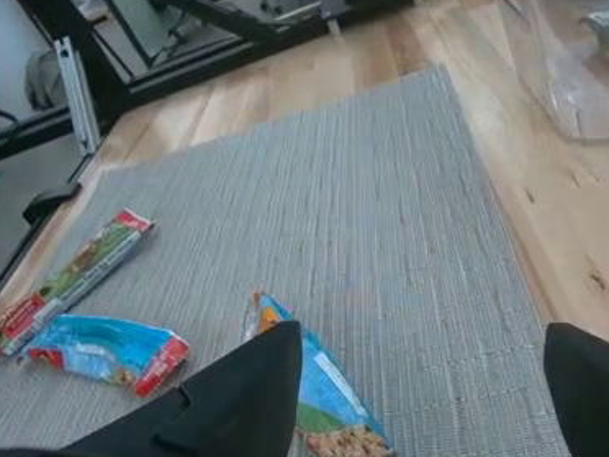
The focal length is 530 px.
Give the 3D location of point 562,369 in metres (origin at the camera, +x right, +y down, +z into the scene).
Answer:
(0.048, 0.026, 0.092)

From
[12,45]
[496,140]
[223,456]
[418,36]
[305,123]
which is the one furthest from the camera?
[12,45]

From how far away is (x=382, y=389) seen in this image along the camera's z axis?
238mm

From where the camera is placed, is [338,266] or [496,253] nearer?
[496,253]

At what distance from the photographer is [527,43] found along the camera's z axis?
336 millimetres

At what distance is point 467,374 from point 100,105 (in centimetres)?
64.7

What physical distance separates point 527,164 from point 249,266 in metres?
0.191

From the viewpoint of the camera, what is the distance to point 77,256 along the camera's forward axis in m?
0.419

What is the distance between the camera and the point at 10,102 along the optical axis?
355.3cm

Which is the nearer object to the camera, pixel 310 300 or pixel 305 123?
pixel 310 300

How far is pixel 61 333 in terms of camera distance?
350mm

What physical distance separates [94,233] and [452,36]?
0.386 m

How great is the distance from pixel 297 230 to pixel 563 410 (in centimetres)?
28.4

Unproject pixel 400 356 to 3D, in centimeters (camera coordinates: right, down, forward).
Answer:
(4.6, 6.1, 24.8)

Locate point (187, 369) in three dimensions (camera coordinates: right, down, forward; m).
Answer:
(-0.064, 0.078, 0.302)

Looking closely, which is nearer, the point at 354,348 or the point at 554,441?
the point at 554,441

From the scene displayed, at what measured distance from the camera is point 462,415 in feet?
0.694

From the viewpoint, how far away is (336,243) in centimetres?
33.8

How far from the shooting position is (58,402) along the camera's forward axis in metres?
0.323

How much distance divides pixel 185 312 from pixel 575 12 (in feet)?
0.954

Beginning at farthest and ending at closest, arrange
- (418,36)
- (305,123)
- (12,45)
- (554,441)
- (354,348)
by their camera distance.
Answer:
(12,45), (418,36), (305,123), (354,348), (554,441)

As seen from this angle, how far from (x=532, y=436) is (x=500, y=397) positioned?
2.2 centimetres

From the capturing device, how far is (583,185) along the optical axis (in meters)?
0.287
